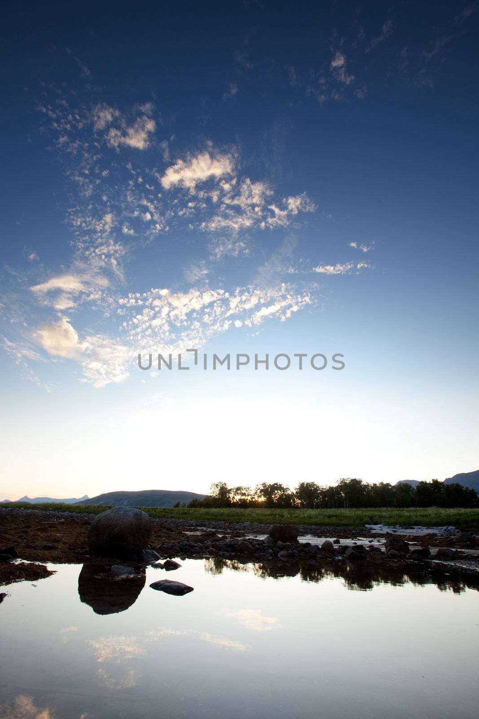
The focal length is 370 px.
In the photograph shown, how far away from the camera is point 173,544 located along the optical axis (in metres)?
19.4

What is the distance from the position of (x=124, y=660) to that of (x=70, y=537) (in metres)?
17.7

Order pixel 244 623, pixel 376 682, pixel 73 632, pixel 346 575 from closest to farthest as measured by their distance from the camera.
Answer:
1. pixel 376 682
2. pixel 73 632
3. pixel 244 623
4. pixel 346 575

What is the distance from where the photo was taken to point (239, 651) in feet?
21.8

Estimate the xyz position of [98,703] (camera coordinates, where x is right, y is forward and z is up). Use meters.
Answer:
(-1.74, 4.62, -4.25)

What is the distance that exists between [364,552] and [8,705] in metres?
17.5

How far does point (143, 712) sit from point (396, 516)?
214 feet

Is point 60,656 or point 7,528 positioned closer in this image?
point 60,656

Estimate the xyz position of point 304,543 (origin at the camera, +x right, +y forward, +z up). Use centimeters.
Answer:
(362, 2083, -1020)

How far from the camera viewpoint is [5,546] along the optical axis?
15359 millimetres

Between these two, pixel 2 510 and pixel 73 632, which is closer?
pixel 73 632

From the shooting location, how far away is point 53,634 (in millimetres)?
6773

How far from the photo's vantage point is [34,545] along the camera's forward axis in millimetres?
16688

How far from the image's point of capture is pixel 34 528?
81.0 ft

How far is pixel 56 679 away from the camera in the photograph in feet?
16.9

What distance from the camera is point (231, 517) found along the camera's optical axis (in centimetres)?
6034

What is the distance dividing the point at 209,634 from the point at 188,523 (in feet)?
139

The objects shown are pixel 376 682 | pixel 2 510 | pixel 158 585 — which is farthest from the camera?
pixel 2 510

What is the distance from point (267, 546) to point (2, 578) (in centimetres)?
1400

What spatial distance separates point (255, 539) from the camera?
2425 cm

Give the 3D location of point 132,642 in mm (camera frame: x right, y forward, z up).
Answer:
(-1890, 6598, -4986)

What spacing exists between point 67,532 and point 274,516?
163ft

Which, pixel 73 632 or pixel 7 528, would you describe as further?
pixel 7 528
